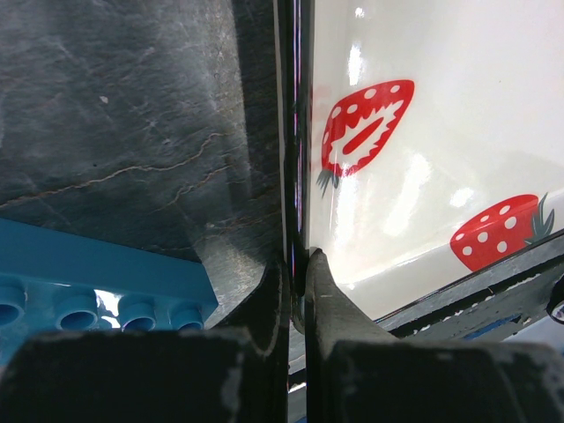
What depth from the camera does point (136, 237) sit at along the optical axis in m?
0.116

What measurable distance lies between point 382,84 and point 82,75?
8.0 centimetres

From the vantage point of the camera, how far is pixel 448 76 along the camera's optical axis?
124mm

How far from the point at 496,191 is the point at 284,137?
0.130 m

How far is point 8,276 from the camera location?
8.5 centimetres

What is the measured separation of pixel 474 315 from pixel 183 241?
0.277 meters

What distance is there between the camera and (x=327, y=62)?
10.3 centimetres

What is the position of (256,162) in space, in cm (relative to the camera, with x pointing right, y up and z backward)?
(-0.8, 1.5, -11.7)

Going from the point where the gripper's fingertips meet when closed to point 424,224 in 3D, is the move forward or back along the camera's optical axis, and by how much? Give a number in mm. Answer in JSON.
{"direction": "forward", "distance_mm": 27}

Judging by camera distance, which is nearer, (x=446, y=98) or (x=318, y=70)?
(x=318, y=70)

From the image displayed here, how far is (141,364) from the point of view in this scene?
0.033 metres

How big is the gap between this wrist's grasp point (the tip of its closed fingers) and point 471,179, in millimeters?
89

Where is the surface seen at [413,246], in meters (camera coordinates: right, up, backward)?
(0.065, -0.017, -0.185)

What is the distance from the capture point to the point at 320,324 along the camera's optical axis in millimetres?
80

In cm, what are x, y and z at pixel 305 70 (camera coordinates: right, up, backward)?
(0.6, 3.7, -10.0)

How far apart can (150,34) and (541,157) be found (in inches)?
7.40

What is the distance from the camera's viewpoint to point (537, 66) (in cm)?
14.0

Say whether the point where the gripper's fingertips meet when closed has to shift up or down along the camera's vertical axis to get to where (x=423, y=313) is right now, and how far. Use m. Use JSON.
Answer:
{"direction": "down", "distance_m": 0.053}

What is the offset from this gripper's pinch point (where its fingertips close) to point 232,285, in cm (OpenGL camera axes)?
(-2.6, -1.0, -0.1)

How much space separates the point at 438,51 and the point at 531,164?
10.6cm

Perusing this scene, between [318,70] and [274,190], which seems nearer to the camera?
[318,70]

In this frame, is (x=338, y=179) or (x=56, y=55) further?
(x=338, y=179)

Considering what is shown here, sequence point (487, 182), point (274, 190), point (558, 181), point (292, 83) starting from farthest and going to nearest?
point (558, 181) → point (487, 182) → point (274, 190) → point (292, 83)

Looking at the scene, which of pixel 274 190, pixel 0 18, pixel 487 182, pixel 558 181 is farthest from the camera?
pixel 558 181

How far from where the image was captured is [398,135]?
0.132 meters

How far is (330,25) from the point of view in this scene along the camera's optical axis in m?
0.097

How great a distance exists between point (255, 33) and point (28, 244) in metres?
0.075
